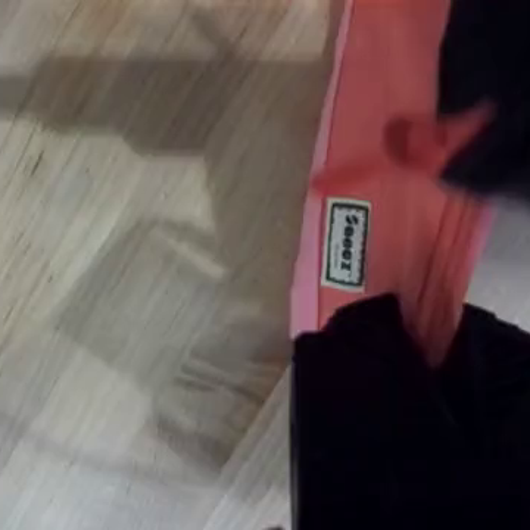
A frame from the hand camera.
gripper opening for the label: 17 mm.
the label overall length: 34 mm.
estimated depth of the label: 197 mm.
